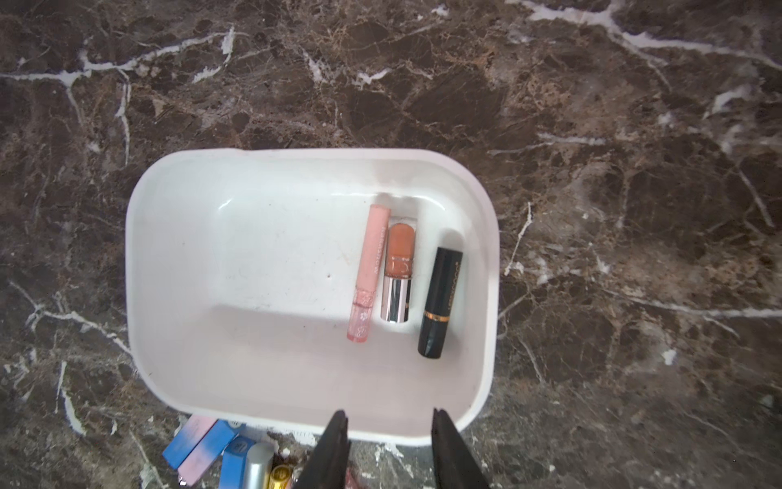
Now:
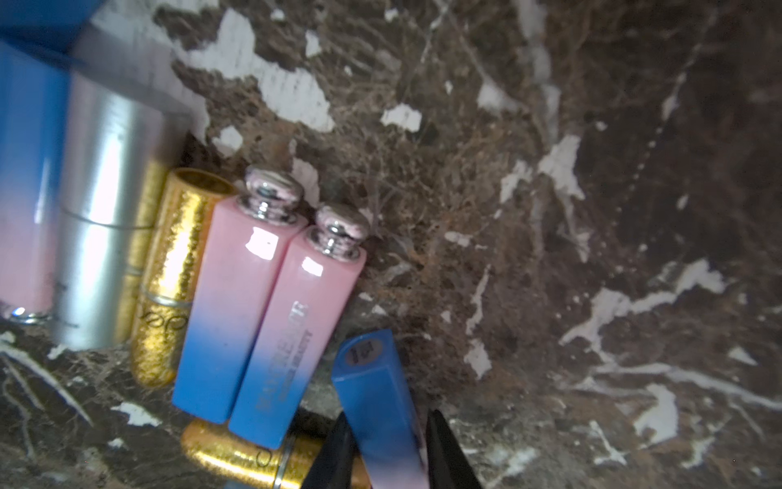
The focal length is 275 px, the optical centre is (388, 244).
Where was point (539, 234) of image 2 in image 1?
[394, 470]
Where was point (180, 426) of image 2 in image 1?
out of view
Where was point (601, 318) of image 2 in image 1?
out of view
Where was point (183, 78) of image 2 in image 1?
[270, 436]
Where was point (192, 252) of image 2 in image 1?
out of view
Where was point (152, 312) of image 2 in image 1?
out of view
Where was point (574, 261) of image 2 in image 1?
[409, 478]
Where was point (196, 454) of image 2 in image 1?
out of view
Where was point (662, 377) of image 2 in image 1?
out of view
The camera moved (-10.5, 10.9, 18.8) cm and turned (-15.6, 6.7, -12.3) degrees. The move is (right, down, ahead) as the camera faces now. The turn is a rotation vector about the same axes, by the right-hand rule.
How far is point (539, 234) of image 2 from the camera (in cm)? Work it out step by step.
Match in image 1: (394, 470)
Lens distortion: small, but non-square pixels can throw off triangulation
Depth by eye ≈ 8.6 cm
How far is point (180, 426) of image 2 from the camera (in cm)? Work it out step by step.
Match in image 1: out of view, so can't triangulate
Depth by eye ≈ 12.1 cm
